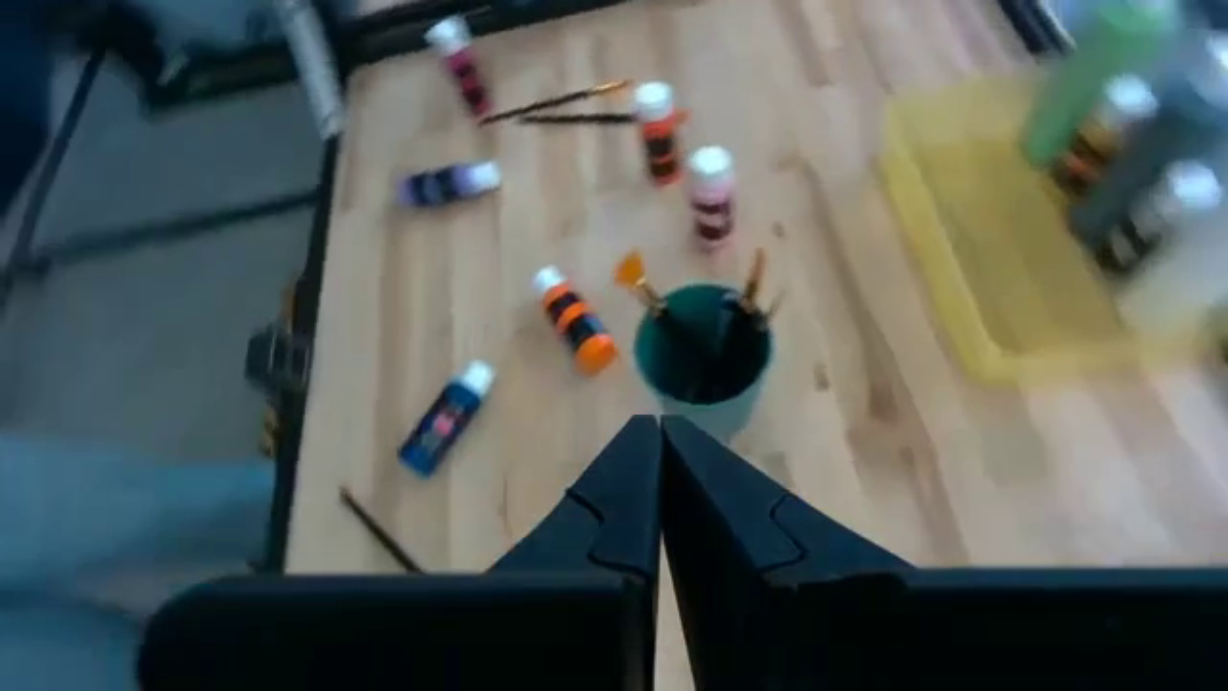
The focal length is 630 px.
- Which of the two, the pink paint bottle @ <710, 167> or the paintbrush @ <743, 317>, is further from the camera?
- The pink paint bottle.
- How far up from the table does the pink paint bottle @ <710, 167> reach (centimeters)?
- ~9.9 centimetres.
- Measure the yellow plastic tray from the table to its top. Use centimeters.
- ~6.3 centimetres.
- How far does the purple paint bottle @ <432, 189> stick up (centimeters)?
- ~3.1 centimetres.
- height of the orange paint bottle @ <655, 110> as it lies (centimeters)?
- ~9.8 centimetres.
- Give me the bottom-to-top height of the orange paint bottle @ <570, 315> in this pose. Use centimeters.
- ~3.2 centimetres.
